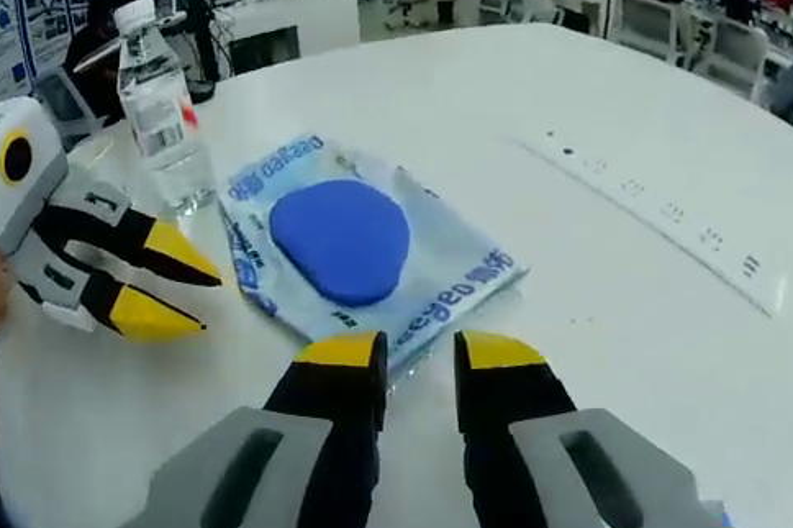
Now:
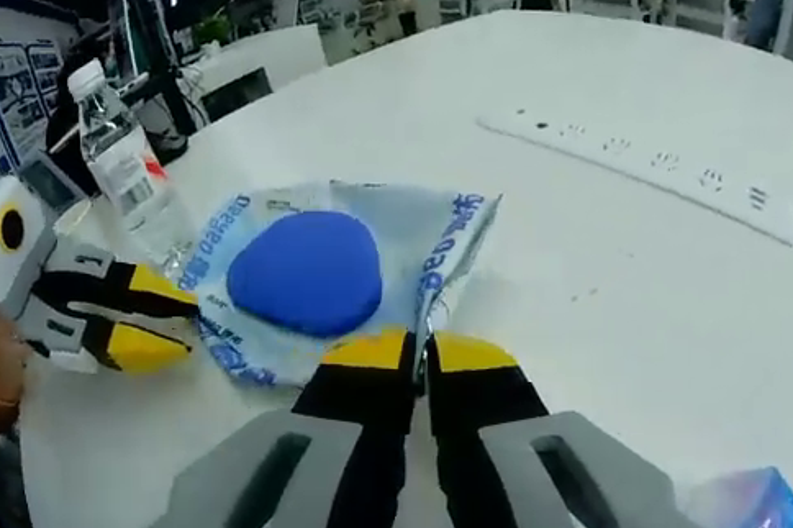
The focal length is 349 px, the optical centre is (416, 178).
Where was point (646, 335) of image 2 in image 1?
[627, 367]
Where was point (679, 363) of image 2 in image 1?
[650, 398]
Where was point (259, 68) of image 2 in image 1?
[292, 25]
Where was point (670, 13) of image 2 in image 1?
[705, 60]
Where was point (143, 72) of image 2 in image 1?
[181, 11]
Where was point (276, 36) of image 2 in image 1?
out of view
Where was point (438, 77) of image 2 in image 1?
[475, 79]
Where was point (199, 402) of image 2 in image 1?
[198, 355]
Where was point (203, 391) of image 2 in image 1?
[205, 345]
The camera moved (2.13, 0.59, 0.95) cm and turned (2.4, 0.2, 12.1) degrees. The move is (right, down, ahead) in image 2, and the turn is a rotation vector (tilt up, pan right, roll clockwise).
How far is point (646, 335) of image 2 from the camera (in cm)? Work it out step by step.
Same point in image 1: (627, 367)
Lens distortion: too large to triangulate
Depth by eye ≈ 12.8 cm
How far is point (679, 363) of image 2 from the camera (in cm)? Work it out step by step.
Same point in image 1: (650, 398)
Lens distortion: too large to triangulate
Depth by eye ≈ 10.9 cm
